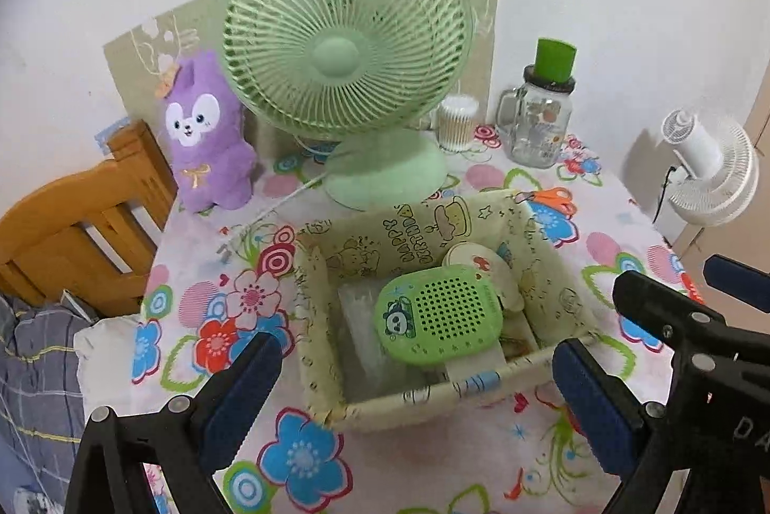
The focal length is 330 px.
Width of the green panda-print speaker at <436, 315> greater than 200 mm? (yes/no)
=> No.
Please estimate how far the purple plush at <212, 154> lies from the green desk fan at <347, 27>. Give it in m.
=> 0.267 m.
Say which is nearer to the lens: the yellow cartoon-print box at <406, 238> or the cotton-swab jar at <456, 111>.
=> The yellow cartoon-print box.
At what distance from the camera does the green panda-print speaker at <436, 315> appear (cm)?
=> 23.1 cm.
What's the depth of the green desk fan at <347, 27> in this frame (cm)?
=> 19.3 cm.
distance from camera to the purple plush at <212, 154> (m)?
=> 0.350 m.
